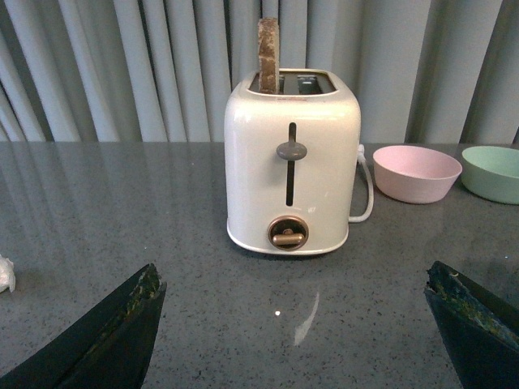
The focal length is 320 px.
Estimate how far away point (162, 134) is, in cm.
65.5
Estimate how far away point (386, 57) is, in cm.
56.9
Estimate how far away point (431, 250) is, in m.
0.355
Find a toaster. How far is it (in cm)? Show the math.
Pixel: (293, 139)
Edges: (225, 162), (356, 162)
Apparent span = 356 - 225 = 131 px
Actual span ≈ 11.9 cm
Depth = focal length · actual span / apparent span = 320 · 11.9 / 131 = 29.1 cm
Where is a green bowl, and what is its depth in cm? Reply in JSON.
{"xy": [501, 186], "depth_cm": 42.4}
